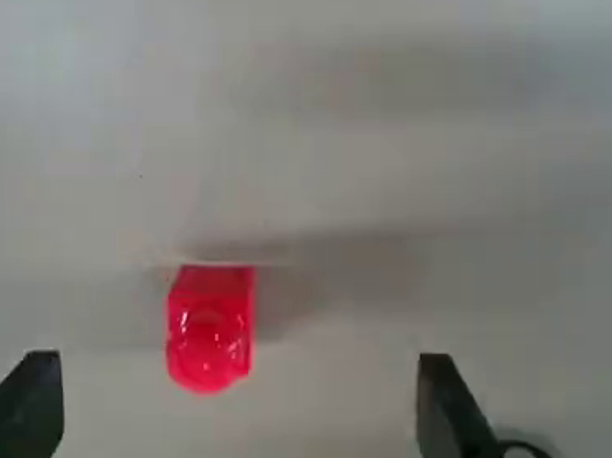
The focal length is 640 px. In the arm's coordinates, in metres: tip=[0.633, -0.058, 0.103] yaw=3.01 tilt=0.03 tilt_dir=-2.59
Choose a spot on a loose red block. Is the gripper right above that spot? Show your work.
Loose red block: pixel (212, 324)
Where the gripper would land: (255, 258)
Offset right in the image ≈ -0.014 m
Offset up in the image ≈ -0.015 m
Image right, in the arm's axes = (cos(yaw), sin(yaw)) = (cos(3.01), sin(3.01)) = (-0.991, 0.131)
Image up, in the arm's axes = (-sin(yaw), cos(yaw)) = (-0.131, -0.991)
Move = offset right × image right + offset up × image up = -0.014 × (-0.991, 0.131) + (-0.015) × (-0.131, -0.991) = (0.016, 0.013) m
New position = tip + move = (0.633, -0.058) + (0.016, 0.013) = (0.649, -0.045) m
Length of the move = √(0.016² + 0.013²) = 0.021 m
Lined up (within 0.02 m)? 0.021 ≥ 0.02, so no
